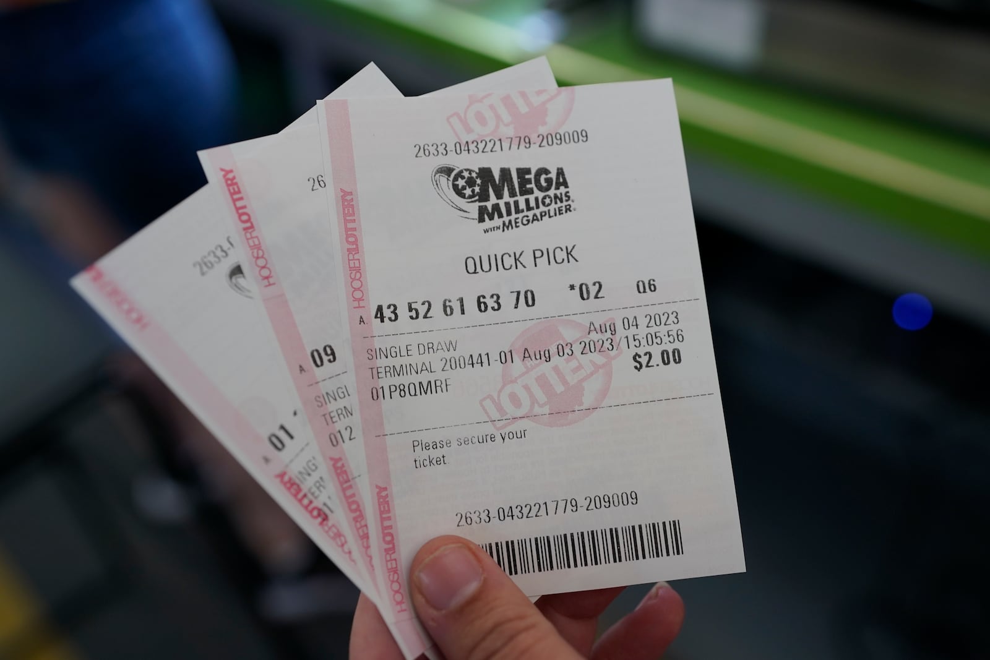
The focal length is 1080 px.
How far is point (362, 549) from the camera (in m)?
0.249
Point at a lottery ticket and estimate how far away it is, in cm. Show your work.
Location: (223, 349)
Edge pixels: (167, 214), (374, 599)
Size in the image = √((374 − 167)² + (599 − 214)²) = 437 px
Real size ≈ 10.1 cm
Depth = focal length × real size / size in the image = 1080 × 10.1 / 437 = 25.0 cm
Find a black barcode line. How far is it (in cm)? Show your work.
Location: (588, 547)
Edge pixels: (485, 551), (683, 537)
Size in the image = √((683 − 485)² + (551 − 537)²) = 198 px
Real size ≈ 4.6 cm
Depth = focal length × real size / size in the image = 1080 × 4.6 / 198 = 25.1 cm
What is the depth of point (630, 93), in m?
0.252
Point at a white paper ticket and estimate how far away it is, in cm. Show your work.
Location: (533, 334)
Edge pixels: (465, 97), (600, 584)
Size in the image = √((600 − 465)² + (584 − 97)²) = 505 px
Real size ≈ 11.7 cm
Depth = focal length × real size / size in the image = 1080 × 11.7 / 505 = 25.0 cm
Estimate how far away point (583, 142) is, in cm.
25.1
